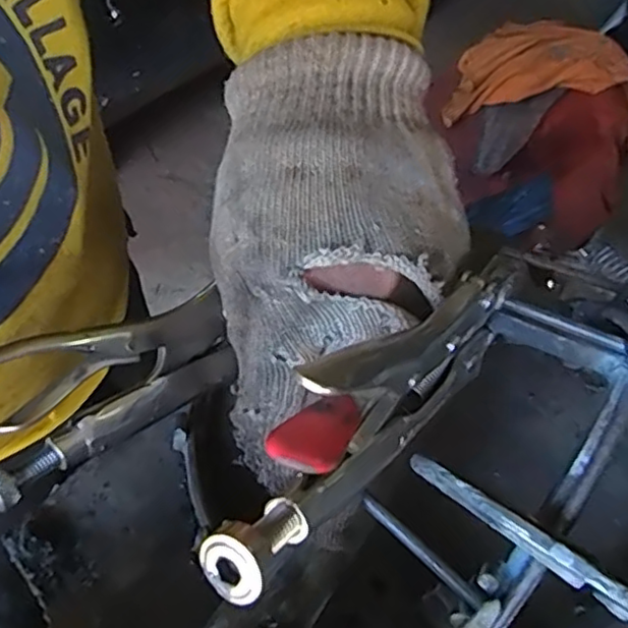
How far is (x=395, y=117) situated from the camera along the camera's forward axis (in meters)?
0.23

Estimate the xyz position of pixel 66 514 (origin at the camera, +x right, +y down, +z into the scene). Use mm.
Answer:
(-112, 91, 292)

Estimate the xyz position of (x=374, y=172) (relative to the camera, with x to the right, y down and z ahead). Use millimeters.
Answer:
(19, -45, 214)

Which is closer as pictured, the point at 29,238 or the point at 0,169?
the point at 0,169

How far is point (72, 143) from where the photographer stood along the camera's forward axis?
0.835 ft

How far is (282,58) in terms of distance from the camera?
0.22 meters

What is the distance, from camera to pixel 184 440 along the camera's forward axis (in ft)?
1.05

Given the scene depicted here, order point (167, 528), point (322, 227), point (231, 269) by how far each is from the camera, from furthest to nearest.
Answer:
1. point (167, 528)
2. point (231, 269)
3. point (322, 227)

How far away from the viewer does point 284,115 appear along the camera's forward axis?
0.22 meters

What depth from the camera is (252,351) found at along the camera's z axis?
0.22 m

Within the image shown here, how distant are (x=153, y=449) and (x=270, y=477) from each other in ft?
0.33

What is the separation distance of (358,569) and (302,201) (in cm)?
17.9

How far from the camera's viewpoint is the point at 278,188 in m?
0.21

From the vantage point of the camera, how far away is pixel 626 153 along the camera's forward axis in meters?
1.52

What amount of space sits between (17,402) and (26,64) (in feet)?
0.50

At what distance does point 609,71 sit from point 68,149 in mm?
1437

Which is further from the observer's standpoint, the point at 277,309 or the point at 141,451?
the point at 141,451

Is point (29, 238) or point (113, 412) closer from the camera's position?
point (113, 412)

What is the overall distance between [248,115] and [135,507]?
7.21 inches

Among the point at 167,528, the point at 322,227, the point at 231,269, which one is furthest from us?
the point at 167,528

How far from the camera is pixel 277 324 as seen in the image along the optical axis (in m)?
0.21

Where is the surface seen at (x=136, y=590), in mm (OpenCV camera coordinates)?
(-76, 118, 275)

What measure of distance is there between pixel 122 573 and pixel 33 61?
206mm
